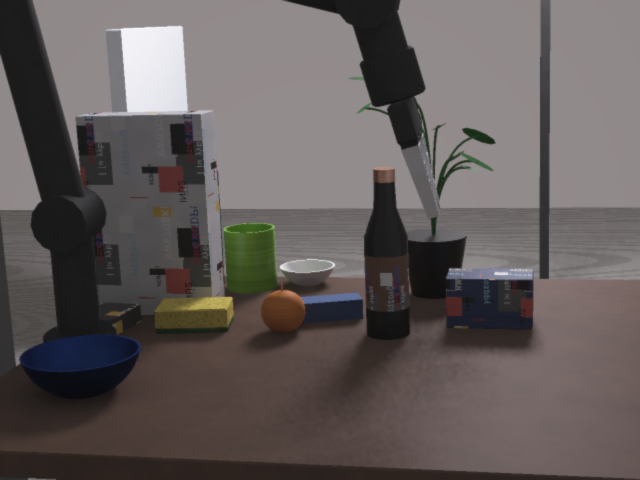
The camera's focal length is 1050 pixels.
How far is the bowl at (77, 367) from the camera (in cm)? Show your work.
Physical size ~ 12.6 cm
Edges: (27, 373), (136, 360)
Apparent size = sqrt((136 - 27)**2 + (373 - 360)**2) = 110 px
Distance = focal length * physical size / apparent size = 1050 * 12.6 / 110 = 120.3 cm
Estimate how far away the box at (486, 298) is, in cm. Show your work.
Physical size ~ 11.7 cm
Edges: (446, 298), (532, 299)
Apparent size = sqrt((532 - 446)**2 + (299 - 298)**2) = 86 px
Distance = focal length * physical size / apparent size = 1050 * 11.7 / 86 = 142.8 cm
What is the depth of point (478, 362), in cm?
131.9
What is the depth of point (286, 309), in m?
1.450
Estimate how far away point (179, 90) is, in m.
3.896
